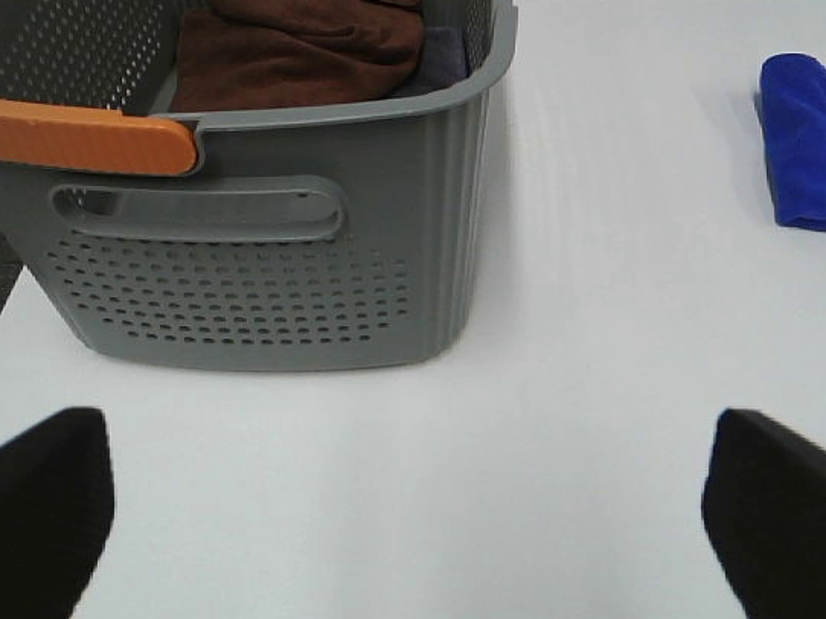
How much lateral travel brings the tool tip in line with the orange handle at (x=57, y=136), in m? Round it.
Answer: left: 0.13
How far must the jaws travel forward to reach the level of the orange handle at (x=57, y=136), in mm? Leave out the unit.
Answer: 170
